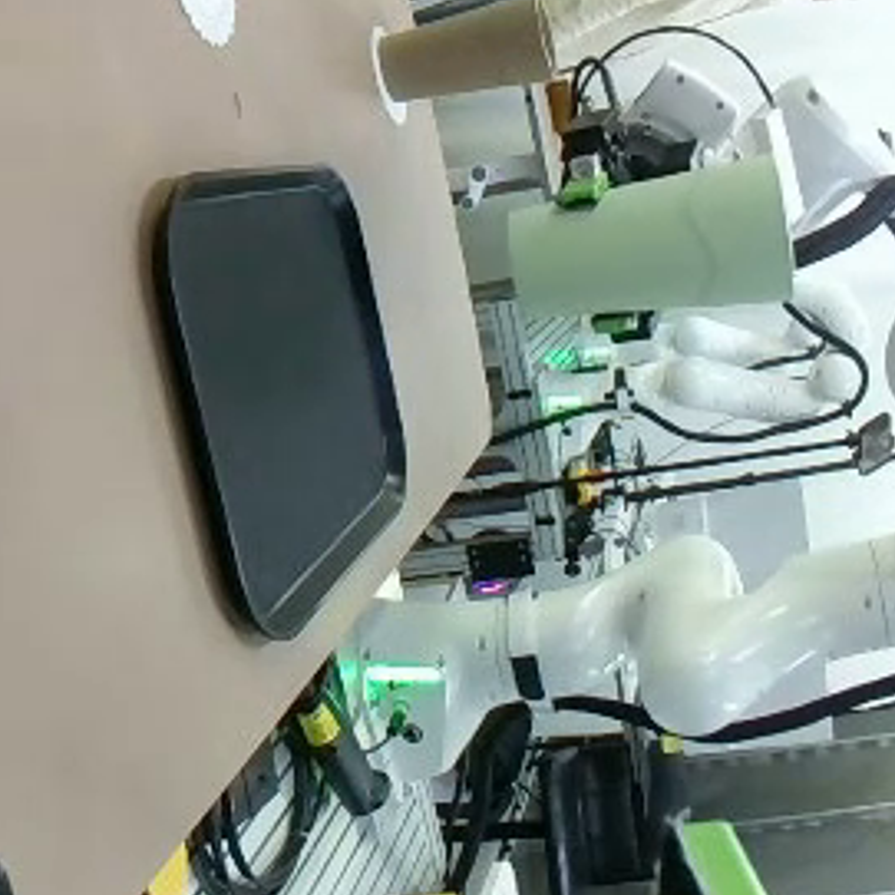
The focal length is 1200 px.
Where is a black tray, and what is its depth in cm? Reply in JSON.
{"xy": [259, 255], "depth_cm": 71.7}
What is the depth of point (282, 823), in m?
0.975
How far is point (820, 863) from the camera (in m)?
4.030
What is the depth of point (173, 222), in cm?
59.6
